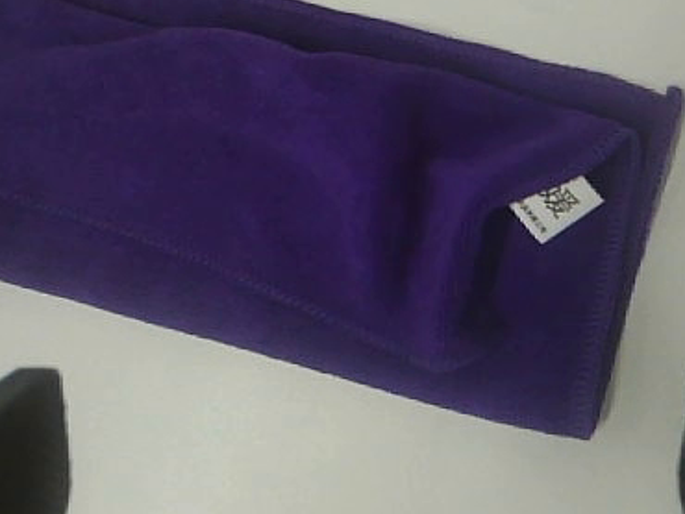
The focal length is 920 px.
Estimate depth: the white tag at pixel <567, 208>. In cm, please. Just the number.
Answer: 29.0
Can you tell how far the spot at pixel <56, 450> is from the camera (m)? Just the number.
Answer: 0.119
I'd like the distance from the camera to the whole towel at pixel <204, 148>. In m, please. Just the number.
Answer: 0.320
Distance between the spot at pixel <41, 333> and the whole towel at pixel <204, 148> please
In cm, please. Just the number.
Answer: 9.3
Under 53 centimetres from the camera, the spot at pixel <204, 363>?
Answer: yes
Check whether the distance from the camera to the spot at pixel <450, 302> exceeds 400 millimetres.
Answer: no
